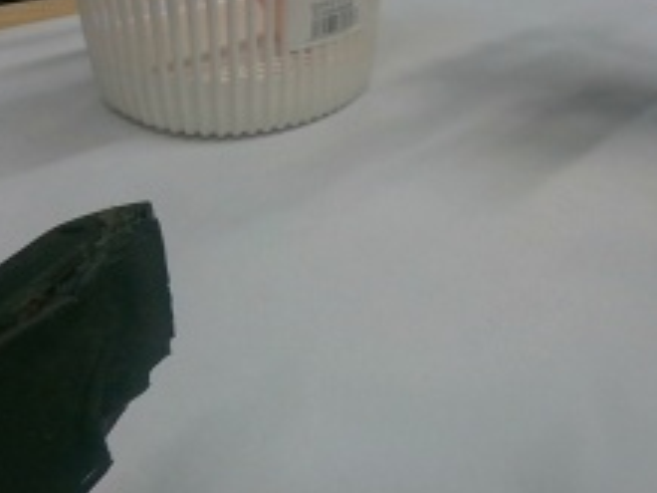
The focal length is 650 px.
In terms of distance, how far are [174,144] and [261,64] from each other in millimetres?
57

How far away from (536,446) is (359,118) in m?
0.206

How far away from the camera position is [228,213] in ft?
0.892

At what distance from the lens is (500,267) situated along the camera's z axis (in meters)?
0.248

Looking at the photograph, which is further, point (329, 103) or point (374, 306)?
point (329, 103)

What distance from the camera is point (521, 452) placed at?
0.184m

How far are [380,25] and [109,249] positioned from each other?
412 millimetres

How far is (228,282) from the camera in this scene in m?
0.239

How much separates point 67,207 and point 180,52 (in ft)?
0.263

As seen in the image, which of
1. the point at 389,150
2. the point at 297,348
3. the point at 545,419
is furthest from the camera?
the point at 389,150

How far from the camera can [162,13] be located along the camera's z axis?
27.8 centimetres

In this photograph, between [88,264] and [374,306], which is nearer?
[88,264]

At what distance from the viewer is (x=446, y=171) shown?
302 millimetres

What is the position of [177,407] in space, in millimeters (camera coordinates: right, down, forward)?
(-42, 46, 197)

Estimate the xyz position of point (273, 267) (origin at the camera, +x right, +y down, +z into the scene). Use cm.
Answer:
(-1.9, 0.7, 24.6)

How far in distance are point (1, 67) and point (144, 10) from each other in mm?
133

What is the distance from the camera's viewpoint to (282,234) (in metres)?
0.261

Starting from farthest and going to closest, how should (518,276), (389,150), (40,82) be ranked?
(40,82), (389,150), (518,276)

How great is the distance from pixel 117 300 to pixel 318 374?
0.134 metres

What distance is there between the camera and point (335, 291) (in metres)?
0.236

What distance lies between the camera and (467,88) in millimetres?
378

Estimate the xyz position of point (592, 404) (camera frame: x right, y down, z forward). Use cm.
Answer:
(8.3, 5.0, 19.7)

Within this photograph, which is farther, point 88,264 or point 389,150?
point 389,150
